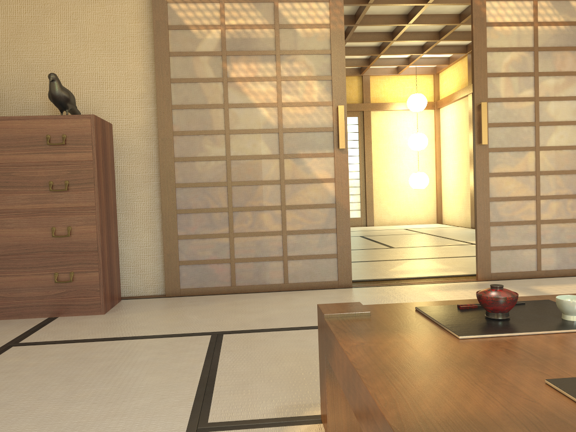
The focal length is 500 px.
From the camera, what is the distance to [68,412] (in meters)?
1.62

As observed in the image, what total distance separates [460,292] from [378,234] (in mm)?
4497

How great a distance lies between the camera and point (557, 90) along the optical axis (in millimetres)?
3660

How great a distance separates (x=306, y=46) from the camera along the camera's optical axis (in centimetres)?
350

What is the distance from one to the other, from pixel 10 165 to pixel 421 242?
483 centimetres

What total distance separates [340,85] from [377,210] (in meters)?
6.40

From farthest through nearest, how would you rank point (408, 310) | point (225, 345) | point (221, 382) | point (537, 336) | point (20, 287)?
point (20, 287), point (225, 345), point (221, 382), point (408, 310), point (537, 336)

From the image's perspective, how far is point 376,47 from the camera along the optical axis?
812cm

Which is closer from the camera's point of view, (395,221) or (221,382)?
(221,382)

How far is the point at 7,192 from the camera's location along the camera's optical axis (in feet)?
9.55

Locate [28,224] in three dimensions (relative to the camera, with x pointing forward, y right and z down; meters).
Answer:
(2.93, -1.52, 0.05)

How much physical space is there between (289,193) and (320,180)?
242 millimetres

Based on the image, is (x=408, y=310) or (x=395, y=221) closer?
(x=408, y=310)

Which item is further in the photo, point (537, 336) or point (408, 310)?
point (408, 310)

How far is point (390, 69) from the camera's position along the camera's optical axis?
9.55 m

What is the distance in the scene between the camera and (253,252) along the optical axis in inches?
139

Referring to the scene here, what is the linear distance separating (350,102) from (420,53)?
177 cm

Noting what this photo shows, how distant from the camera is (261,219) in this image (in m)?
3.52

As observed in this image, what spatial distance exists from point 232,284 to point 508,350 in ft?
8.64

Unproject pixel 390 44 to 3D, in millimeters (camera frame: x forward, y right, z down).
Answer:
(7623, 1569, -2617)

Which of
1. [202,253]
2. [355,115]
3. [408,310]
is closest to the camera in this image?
[408,310]

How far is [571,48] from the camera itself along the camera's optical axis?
3.65 m

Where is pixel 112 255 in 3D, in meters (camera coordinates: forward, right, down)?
(3.20, -1.13, 0.25)
